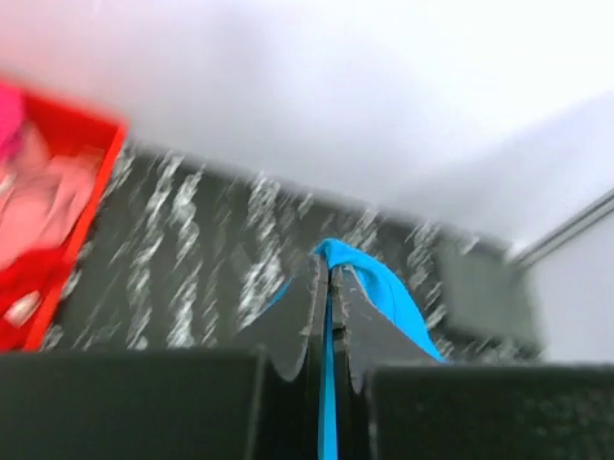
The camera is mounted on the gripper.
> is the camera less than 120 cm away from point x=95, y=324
yes
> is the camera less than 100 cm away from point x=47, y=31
yes
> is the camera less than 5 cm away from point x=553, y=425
yes
